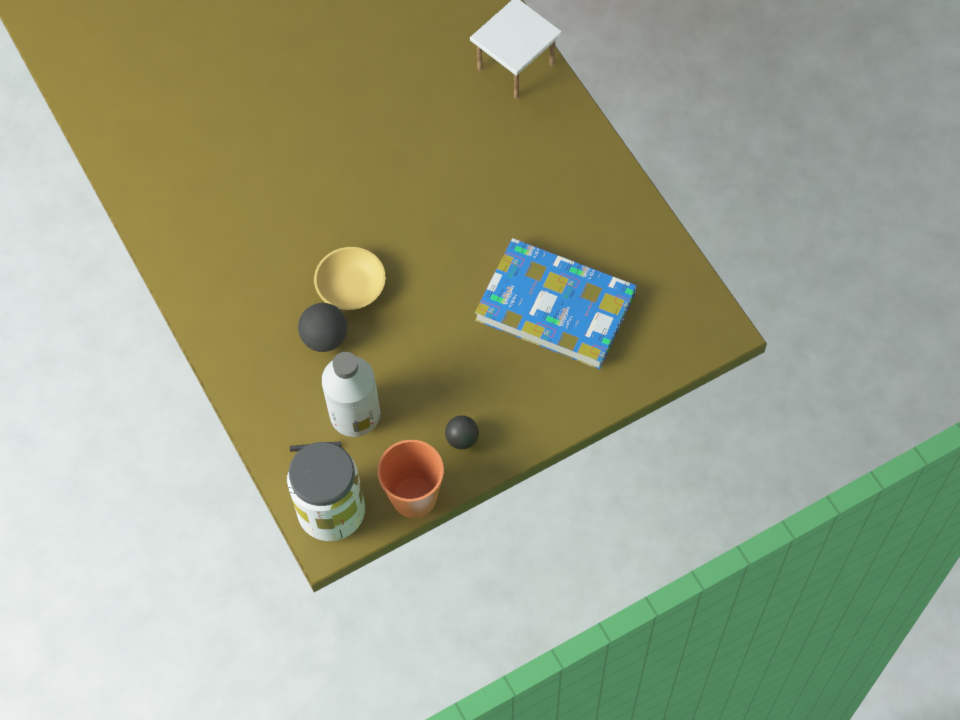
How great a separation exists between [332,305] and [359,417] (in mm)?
164

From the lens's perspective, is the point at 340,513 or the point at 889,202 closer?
the point at 340,513

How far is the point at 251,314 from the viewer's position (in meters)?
2.33

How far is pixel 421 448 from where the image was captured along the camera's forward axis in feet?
7.09

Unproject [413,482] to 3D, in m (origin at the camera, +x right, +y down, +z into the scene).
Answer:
(-0.083, 0.153, 2.220)

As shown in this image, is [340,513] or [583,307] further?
[583,307]

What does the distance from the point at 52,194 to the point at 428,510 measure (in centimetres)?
146.9

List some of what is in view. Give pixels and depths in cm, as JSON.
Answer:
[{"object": "ball", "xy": [461, 432], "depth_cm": 220.8}]

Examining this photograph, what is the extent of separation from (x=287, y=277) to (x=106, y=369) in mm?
951

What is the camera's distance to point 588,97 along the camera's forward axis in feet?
8.10

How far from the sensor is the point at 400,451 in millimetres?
2166

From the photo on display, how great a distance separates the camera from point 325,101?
8.113 ft

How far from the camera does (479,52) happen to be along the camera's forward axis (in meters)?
2.45

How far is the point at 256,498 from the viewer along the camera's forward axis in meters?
3.09

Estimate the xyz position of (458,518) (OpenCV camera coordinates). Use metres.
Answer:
(-0.037, 0.273, 3.063)

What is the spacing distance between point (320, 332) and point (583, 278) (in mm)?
350

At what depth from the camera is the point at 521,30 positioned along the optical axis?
2.43 m

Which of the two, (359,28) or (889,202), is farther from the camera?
(889,202)
